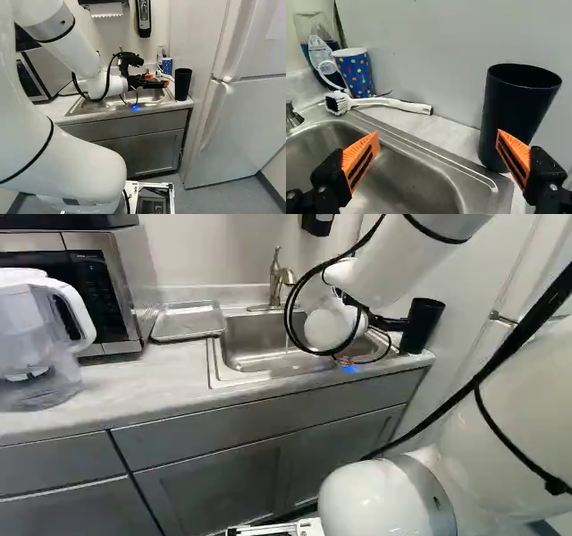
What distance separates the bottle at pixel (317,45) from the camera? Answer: Approx. 16.0in
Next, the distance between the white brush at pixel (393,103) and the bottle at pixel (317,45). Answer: Approx. 9.9in
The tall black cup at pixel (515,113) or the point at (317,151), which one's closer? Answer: The tall black cup at pixel (515,113)
